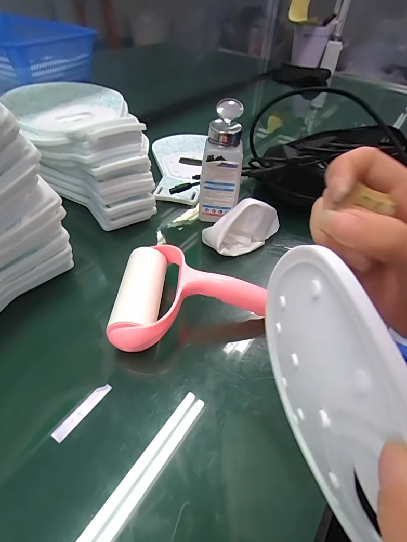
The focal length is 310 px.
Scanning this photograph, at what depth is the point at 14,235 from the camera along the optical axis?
27.2 cm

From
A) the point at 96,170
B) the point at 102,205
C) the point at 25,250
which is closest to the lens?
the point at 25,250

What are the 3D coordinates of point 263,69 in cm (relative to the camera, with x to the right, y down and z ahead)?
(25.0, -83.8, 128.8)

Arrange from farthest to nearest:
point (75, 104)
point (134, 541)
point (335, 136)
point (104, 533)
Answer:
point (104, 533) → point (335, 136) → point (75, 104) → point (134, 541)

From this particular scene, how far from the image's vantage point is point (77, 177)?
0.425m

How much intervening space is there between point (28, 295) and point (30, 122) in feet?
0.766

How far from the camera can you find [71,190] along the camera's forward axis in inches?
17.53

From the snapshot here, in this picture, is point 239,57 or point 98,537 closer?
point 98,537

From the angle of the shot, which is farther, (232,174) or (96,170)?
(232,174)

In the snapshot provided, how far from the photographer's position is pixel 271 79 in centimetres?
102.8

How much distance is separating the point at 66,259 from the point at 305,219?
33.5cm

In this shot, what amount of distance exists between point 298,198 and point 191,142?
0.292 metres

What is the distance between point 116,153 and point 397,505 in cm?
37.7

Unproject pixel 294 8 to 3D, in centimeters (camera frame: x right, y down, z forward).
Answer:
(27.7, -79.9, 94.0)

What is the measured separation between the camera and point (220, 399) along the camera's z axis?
0.863ft

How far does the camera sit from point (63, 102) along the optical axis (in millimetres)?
465

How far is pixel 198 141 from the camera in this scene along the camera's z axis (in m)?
0.629

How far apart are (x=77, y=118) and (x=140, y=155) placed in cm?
14.8

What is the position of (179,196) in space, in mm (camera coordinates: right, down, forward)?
(-37, -114, 476)

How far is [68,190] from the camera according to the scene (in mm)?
449

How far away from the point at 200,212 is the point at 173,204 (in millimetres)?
66

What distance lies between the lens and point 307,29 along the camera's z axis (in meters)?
1.004

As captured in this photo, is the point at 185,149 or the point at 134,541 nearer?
the point at 134,541
